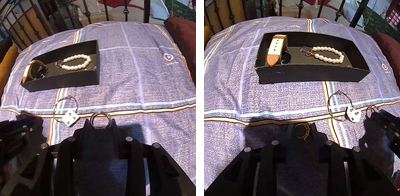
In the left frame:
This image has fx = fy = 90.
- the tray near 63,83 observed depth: 17 cm
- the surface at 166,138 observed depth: 10 cm
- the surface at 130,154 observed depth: 6 cm
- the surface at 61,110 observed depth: 17 cm
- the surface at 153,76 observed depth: 16 cm
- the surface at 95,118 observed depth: 15 cm
